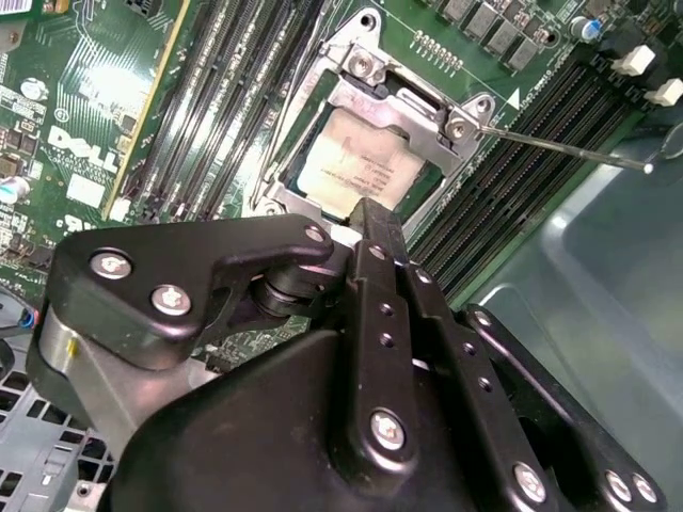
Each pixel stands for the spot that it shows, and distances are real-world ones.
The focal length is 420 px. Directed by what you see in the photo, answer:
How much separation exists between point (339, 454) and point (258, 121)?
0.433ft

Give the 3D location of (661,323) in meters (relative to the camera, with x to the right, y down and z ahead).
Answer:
(0.107, 0.024, 0.139)

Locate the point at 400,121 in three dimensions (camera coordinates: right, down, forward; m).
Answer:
(0.022, -0.048, 0.154)

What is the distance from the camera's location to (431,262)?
0.205 metres

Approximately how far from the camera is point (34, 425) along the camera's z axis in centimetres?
22.4

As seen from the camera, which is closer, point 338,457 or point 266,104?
point 338,457

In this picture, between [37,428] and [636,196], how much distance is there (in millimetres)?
310

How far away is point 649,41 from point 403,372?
16.5 centimetres

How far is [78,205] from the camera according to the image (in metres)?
0.180

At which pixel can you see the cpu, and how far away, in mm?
[353, 172], 171 mm

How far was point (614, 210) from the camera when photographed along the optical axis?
0.175 meters

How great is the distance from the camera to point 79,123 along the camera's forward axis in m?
0.161

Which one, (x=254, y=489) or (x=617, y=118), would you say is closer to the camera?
(x=254, y=489)

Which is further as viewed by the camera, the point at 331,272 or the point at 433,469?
the point at 331,272

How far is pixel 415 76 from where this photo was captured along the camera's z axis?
0.523 feet

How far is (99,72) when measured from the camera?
5.96 inches

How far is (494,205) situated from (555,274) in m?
0.040

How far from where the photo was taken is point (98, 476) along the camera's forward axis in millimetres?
221
